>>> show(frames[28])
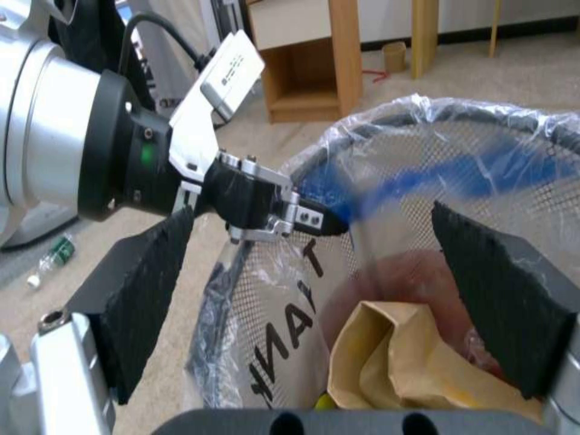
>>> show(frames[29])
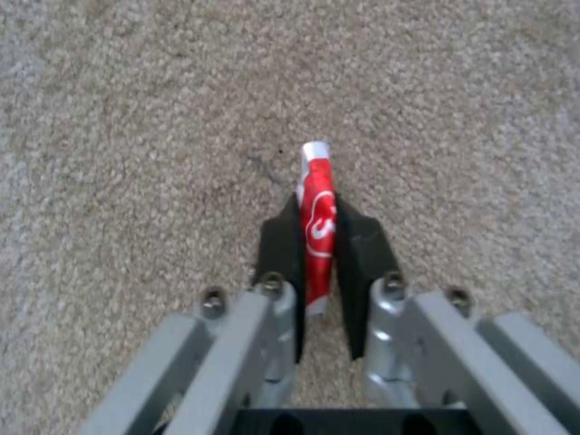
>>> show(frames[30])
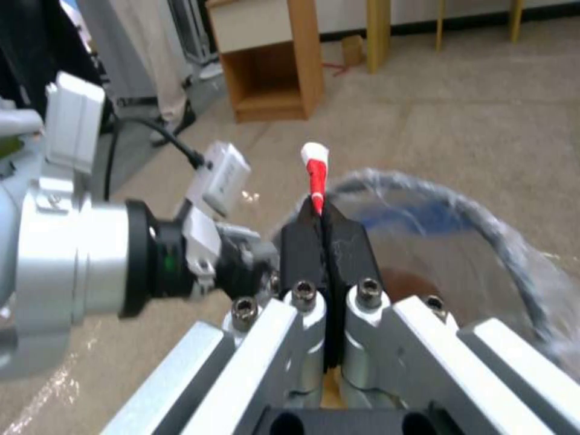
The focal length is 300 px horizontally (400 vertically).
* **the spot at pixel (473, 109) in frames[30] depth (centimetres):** 112
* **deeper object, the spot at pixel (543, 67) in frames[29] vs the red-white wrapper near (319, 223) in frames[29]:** spot at pixel (543, 67) in frames[29]
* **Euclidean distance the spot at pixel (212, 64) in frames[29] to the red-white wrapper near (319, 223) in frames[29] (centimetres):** 7
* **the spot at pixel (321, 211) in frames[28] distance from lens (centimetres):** 25
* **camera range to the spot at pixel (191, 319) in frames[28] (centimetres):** 73
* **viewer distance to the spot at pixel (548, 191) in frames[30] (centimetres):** 79
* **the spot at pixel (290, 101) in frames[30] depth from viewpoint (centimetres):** 137
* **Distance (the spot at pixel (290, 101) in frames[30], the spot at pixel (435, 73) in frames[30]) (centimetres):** 69
